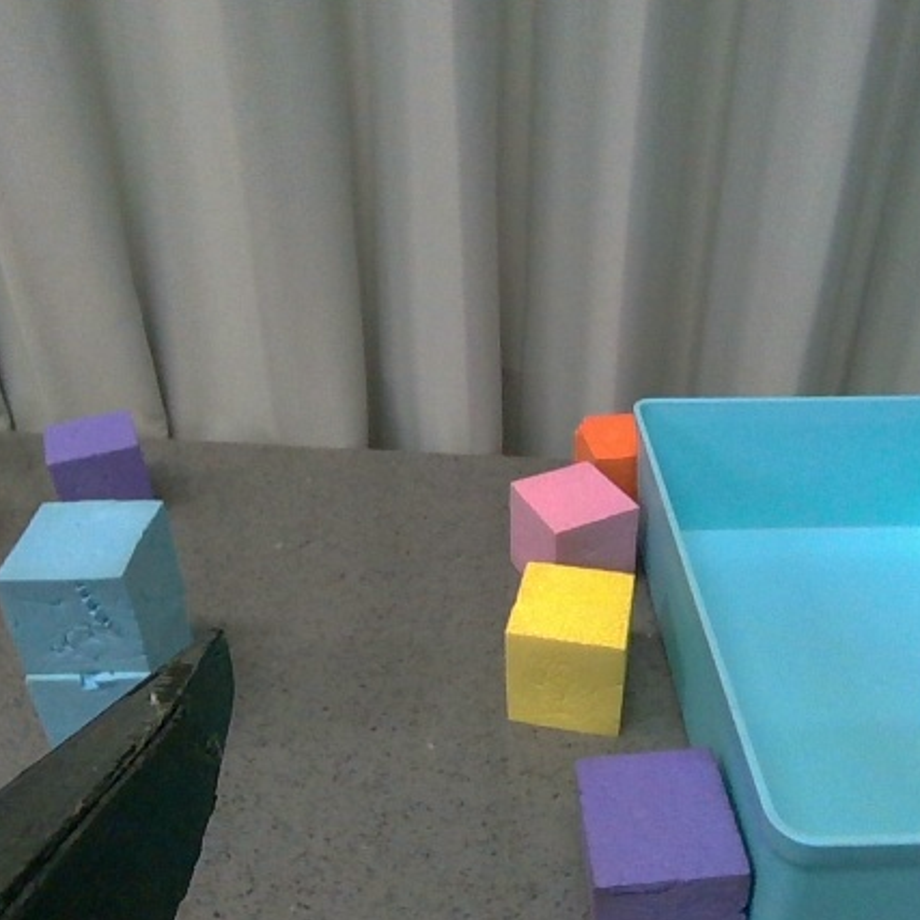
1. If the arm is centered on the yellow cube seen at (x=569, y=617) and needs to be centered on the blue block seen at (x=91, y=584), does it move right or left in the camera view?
Left
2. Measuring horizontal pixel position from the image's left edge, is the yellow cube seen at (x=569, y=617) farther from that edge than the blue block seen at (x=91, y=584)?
Yes
